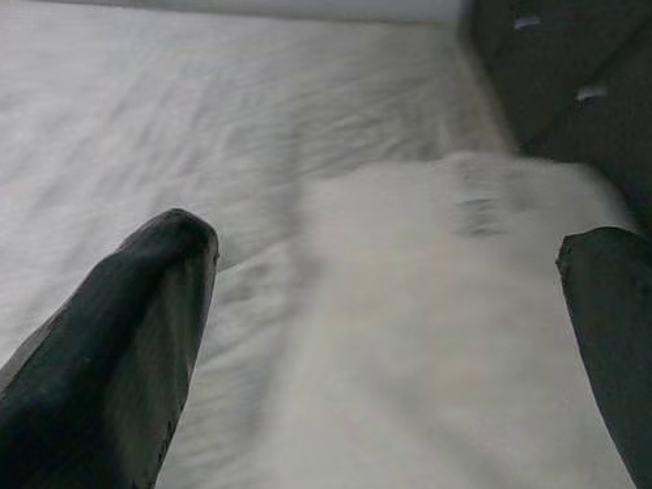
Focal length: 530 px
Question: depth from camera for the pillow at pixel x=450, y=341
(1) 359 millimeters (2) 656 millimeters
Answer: 1

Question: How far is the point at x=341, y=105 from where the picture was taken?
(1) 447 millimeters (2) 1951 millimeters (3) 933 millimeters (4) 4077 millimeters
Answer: 3

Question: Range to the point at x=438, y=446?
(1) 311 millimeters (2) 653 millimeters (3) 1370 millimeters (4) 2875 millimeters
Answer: 1

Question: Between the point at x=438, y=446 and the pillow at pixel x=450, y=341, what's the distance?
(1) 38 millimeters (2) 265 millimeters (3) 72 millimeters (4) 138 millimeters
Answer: 3

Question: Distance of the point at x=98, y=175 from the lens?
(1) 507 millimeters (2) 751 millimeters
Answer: 2

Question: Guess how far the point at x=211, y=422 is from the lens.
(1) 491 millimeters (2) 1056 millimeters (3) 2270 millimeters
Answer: 1

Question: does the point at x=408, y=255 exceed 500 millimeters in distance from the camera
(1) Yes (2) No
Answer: 2

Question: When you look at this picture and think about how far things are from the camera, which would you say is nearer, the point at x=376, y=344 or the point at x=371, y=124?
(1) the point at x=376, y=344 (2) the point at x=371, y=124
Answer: 1

